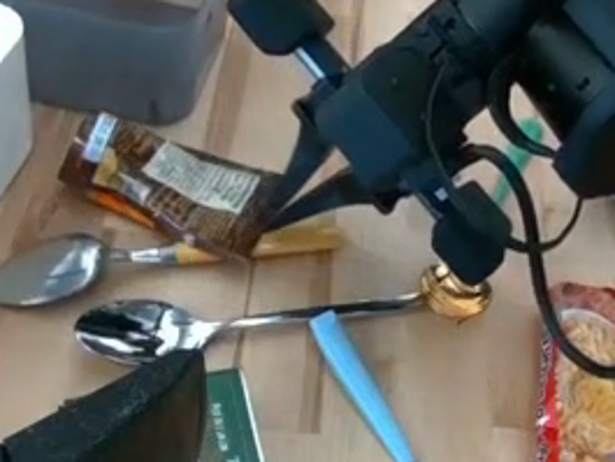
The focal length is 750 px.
What's the depth of the grey plastic bin near (133,42) in this frame (cm)? 45.3 cm
Checking: how far is point (49,326) from my camera right now (cm)? 39.7 cm
distance from point (216,277) to point (302,133) (cm)? 9.7 cm
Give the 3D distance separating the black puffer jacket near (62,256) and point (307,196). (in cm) There isn't a black puffer jacket in this view.
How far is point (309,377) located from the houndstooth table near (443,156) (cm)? The camera can't see the houndstooth table from here.
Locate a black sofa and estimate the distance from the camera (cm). I'd need a view that shows the black sofa, and this one doesn't.
